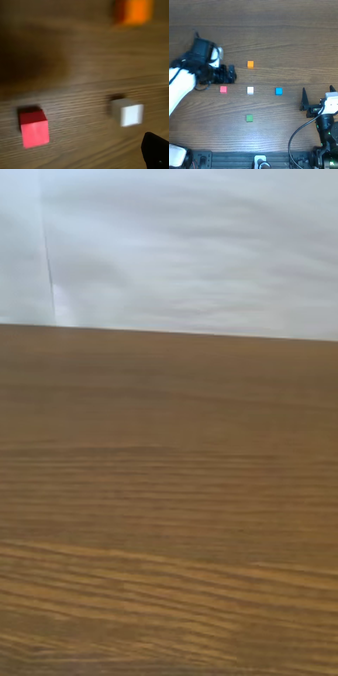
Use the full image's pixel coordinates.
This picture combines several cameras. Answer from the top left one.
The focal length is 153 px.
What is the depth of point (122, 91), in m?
0.198
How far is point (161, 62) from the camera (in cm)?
20.8
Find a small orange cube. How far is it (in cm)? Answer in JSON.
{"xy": [133, 11], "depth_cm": 15.4}
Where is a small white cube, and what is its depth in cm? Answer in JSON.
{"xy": [127, 111], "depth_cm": 17.6}
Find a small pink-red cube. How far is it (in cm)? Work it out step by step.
Pixel: (34, 128)
Opposite edges: (32, 111), (36, 145)
Size in the image = sqrt((36 - 32)**2 + (145 - 111)**2) = 34 px
Actual size ~ 3.4 cm
Depth = focal length * actual size / size in the image = 153 * 3.4 / 34 = 15.3 cm
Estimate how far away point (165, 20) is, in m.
0.196
